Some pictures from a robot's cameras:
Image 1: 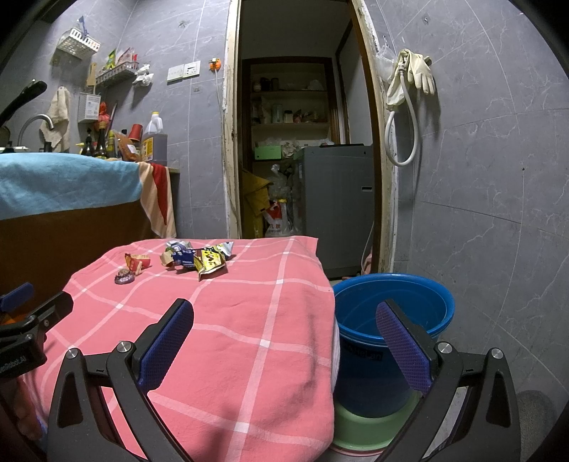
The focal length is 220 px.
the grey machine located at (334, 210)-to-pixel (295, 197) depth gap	0.34 metres
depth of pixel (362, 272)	1.32 metres
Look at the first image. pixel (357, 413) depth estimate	0.35 metres
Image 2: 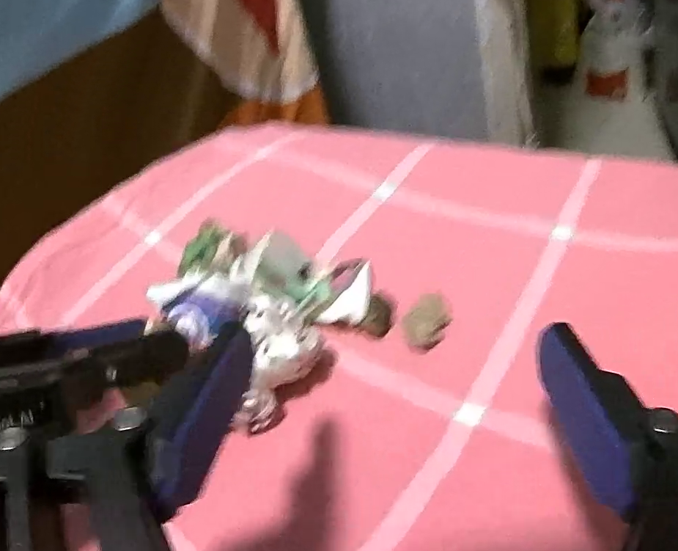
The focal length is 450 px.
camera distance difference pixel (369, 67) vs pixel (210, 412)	0.54 metres
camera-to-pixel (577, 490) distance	0.11 metres
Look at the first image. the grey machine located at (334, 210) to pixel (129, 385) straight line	1.30 metres
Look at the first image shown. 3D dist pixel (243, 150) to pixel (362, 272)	1.53 metres
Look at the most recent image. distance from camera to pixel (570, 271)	0.18 metres
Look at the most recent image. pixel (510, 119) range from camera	0.60 metres
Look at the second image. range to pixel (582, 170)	0.23 metres
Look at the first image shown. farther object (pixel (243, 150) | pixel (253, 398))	pixel (243, 150)
